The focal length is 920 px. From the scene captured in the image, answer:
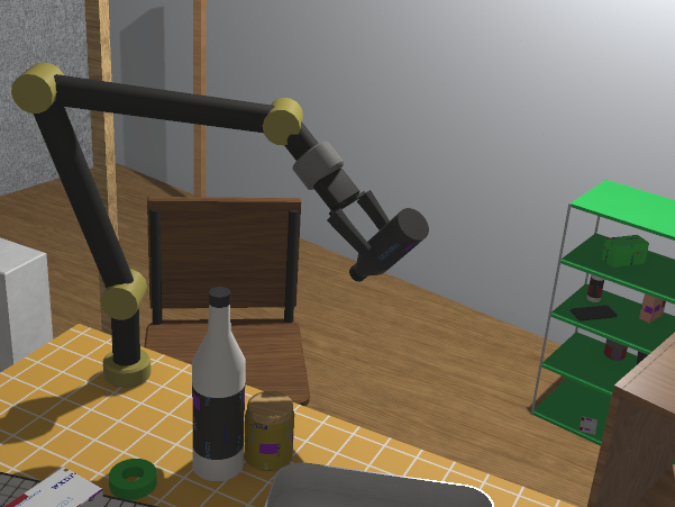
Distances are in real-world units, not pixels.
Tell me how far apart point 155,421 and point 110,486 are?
173 mm

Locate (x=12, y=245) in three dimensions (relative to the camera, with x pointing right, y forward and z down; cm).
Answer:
(-96.5, 278.8, -2.4)

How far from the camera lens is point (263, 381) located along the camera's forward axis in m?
2.474

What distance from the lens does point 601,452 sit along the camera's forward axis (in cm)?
90.9

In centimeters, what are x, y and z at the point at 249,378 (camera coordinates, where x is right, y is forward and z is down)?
(-23.3, 248.4, 33.1)

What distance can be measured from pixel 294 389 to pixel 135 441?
100.5 cm

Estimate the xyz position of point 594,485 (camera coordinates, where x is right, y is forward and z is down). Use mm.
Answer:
(258, 927, 232)

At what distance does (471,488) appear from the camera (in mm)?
1343

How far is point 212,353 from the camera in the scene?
1.310 metres

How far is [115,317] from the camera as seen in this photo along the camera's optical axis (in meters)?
1.534

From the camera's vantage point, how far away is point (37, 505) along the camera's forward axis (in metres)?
1.010

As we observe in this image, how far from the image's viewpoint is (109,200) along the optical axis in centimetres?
288.8

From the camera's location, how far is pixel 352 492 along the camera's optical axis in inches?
54.33

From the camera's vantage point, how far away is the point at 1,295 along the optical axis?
2675 millimetres
